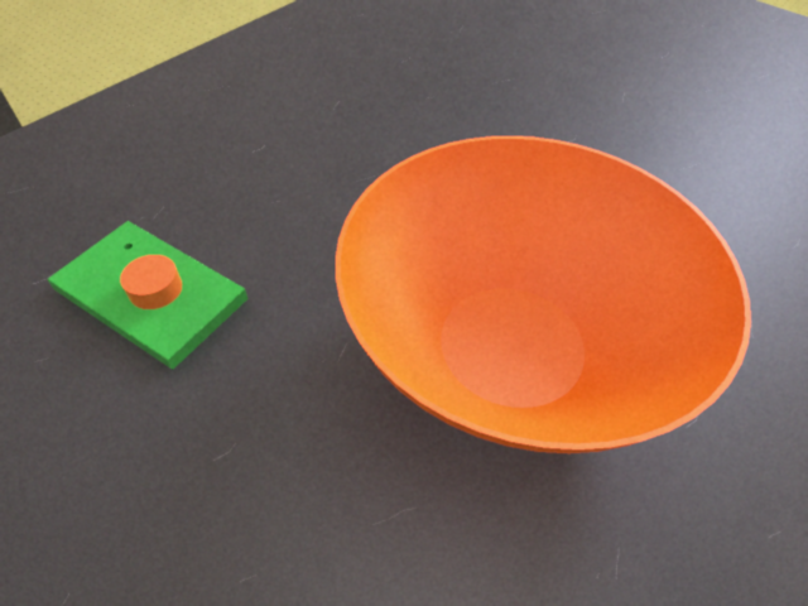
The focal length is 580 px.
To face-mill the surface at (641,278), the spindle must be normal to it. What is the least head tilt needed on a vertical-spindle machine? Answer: 51 deg.
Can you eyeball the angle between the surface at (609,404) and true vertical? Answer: 43 deg.
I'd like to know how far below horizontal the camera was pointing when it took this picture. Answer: 52 deg.
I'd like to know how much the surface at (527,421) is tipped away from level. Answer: 45 deg.
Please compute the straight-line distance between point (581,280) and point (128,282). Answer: 25.5 cm.
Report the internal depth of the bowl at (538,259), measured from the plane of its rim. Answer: 6.9 cm.
